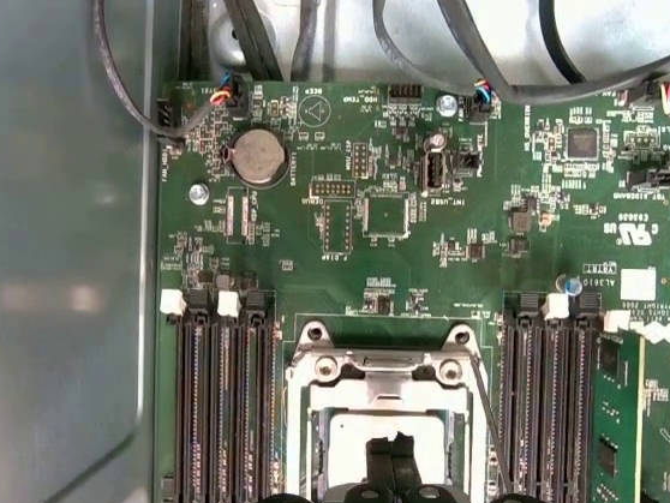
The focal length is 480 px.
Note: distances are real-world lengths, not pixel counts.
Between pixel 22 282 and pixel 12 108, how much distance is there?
42mm

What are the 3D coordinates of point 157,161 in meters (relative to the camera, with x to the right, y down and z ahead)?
(-0.069, -0.035, 0.187)

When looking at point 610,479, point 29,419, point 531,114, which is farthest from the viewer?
point 531,114

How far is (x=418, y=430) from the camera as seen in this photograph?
0.171 m

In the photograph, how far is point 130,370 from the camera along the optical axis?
17.4 cm

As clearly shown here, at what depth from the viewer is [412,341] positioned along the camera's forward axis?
181 millimetres

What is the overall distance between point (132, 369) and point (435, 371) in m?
0.111

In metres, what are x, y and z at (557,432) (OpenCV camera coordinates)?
(0.083, 0.068, 0.173)

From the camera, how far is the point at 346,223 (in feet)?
0.598

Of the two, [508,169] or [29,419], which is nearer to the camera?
[29,419]

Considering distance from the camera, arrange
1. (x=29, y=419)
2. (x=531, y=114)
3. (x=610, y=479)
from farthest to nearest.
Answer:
(x=531, y=114), (x=610, y=479), (x=29, y=419)

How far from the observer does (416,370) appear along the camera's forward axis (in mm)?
175

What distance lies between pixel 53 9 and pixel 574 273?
0.187 meters

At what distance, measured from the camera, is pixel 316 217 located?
7.21 inches

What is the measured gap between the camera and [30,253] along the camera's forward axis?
4.81 inches

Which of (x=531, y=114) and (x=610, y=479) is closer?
(x=610, y=479)

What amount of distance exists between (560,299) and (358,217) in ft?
0.254

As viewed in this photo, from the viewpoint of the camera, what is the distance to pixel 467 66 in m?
0.193

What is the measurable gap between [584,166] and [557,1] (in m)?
0.070

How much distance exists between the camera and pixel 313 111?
183 mm

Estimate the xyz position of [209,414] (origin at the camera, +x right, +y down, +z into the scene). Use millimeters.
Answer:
(-48, 62, 183)

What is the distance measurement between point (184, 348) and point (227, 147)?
0.078m

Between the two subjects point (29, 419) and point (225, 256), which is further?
point (225, 256)
